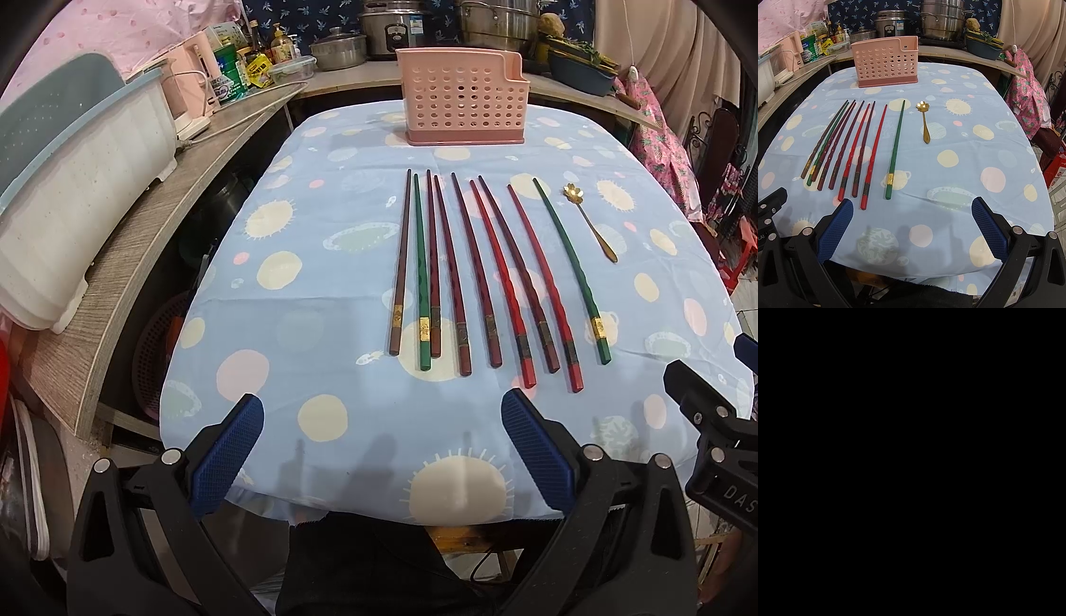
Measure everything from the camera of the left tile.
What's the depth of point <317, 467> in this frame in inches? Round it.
Point <317, 467> lies at roughly 7 inches from the camera.

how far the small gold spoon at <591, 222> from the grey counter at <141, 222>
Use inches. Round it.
A straight line from the small gold spoon at <591, 222> to the grey counter at <141, 222> would be 21 inches long.

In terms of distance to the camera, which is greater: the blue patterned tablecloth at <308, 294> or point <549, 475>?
Comparing the blue patterned tablecloth at <308, 294> with point <549, 475>, the object at greater depth is the blue patterned tablecloth at <308, 294>.

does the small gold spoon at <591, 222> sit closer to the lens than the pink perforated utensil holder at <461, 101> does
Yes.

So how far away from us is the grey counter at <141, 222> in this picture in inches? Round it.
Along the camera's viewing axis, the grey counter at <141, 222> is 11 inches out.

